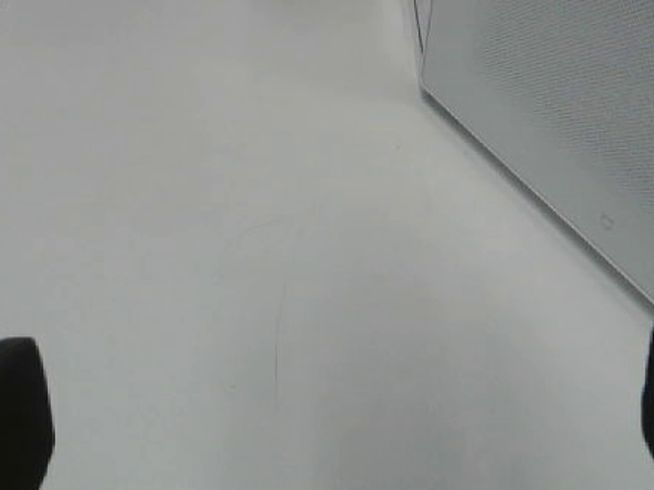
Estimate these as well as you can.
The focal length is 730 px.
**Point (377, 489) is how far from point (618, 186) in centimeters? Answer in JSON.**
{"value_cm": 20.5}

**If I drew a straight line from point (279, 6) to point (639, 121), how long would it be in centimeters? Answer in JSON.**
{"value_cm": 34.8}

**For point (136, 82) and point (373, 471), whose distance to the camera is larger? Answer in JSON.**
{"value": "point (136, 82)"}

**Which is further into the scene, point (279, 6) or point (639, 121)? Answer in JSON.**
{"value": "point (279, 6)"}

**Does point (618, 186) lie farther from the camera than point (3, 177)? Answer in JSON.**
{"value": false}

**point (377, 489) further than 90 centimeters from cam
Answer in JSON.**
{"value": false}

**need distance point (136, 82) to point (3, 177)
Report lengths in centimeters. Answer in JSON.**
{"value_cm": 12.1}

